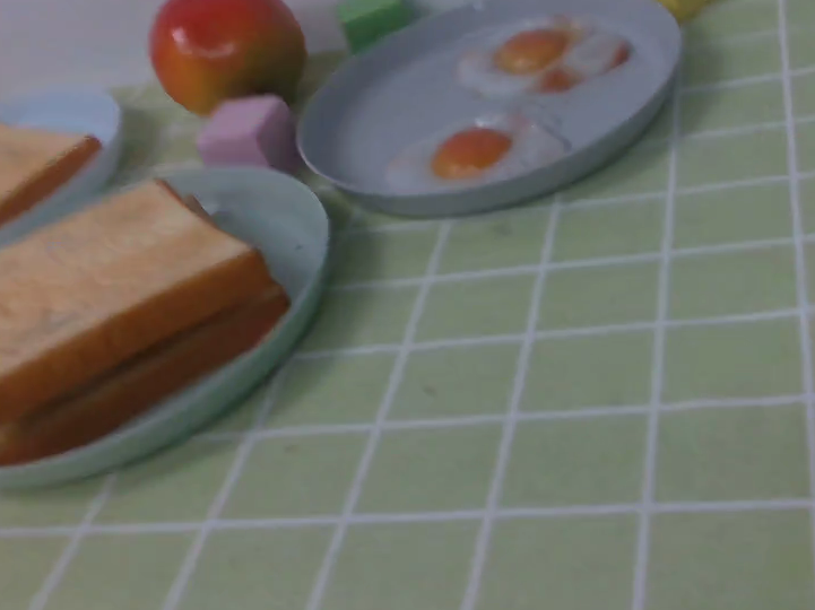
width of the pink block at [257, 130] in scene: 4.1 cm
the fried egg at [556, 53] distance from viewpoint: 51.5 cm
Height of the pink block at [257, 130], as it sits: 3.1 cm
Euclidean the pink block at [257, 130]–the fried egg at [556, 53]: 15.2 cm
